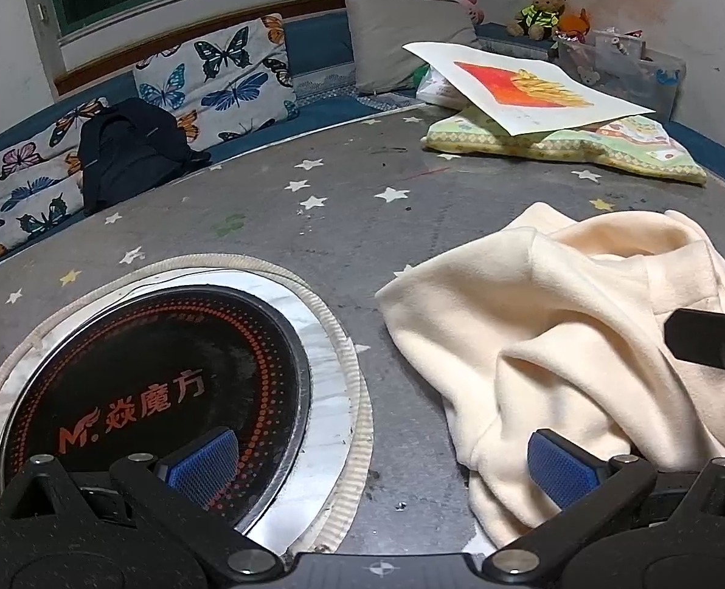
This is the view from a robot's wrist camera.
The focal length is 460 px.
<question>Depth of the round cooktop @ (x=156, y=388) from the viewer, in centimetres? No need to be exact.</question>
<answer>27 centimetres.</answer>
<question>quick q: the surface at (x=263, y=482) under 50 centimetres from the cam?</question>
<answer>Yes.</answer>
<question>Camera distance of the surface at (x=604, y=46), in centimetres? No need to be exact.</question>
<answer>118 centimetres.</answer>
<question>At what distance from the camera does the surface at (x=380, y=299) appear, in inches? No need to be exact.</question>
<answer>9 inches.</answer>
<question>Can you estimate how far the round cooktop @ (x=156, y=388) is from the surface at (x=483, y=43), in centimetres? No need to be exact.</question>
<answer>209 centimetres.</answer>
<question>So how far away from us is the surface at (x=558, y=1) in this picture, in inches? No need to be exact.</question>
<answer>58 inches.</answer>
